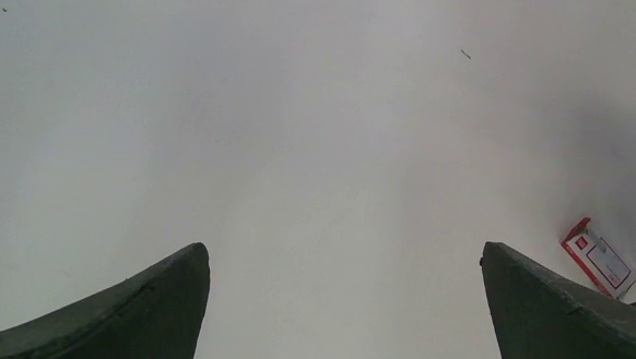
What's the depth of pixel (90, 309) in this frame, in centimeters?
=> around 9.4 centimeters
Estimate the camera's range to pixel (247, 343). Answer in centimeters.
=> around 33.7 centimeters
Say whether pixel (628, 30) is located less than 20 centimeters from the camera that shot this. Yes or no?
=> no
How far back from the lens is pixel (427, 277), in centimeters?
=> around 38.1 centimeters
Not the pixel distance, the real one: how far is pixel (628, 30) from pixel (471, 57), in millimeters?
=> around 223 millimeters
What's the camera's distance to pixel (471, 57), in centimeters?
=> around 45.3 centimeters
